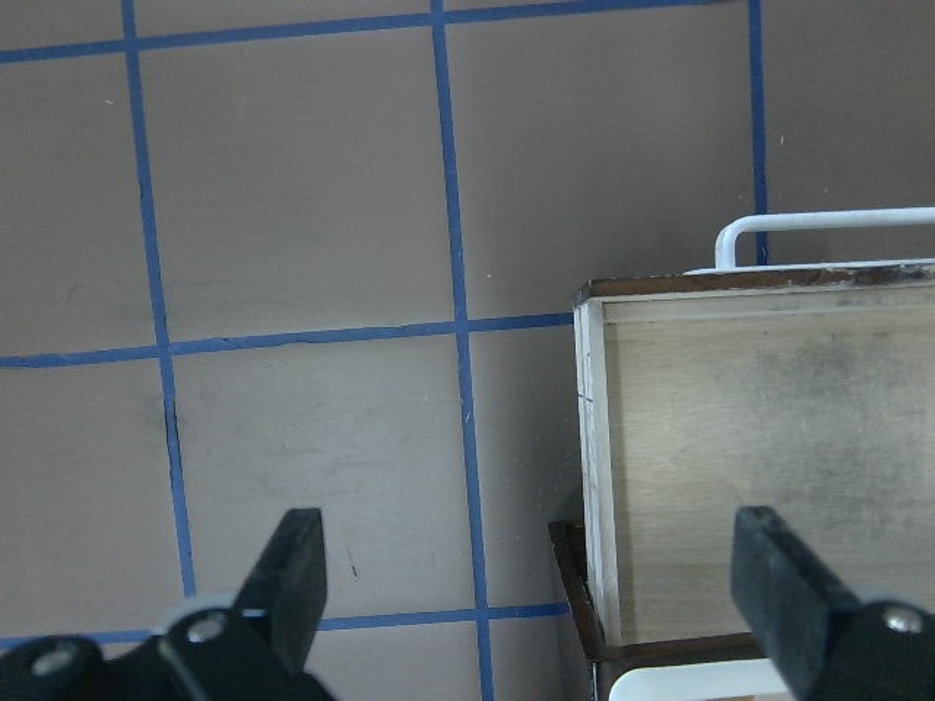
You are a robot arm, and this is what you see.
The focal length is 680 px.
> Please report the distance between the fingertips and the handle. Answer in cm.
approx 34.4 cm
